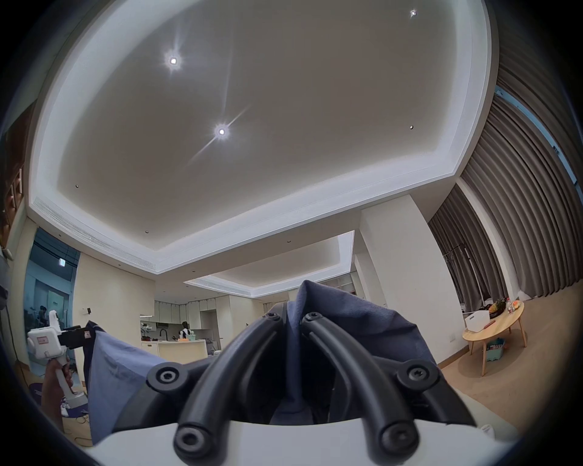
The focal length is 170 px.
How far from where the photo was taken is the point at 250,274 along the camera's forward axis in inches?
182.97

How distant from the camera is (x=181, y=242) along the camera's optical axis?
257.6 cm

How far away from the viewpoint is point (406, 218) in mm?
1985

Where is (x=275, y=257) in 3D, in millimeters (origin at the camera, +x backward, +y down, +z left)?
(-3884, 555, 362)

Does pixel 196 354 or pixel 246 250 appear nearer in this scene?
pixel 246 250

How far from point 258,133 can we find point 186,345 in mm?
4797

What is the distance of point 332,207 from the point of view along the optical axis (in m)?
2.25

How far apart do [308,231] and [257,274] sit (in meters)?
2.88

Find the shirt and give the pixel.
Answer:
[356, 317]

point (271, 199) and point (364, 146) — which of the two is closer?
point (364, 146)

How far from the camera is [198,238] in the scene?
8.393ft

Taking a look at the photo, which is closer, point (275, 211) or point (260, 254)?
point (275, 211)

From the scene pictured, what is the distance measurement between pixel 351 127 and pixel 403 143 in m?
0.84

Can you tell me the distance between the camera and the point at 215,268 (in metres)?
3.00

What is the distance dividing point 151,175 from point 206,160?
0.66 meters

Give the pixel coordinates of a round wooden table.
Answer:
[492,328]

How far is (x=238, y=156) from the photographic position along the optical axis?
1.54m

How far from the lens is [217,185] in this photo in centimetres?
180.0

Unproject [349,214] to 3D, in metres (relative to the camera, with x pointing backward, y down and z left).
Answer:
(-2.284, -0.261, -0.809)
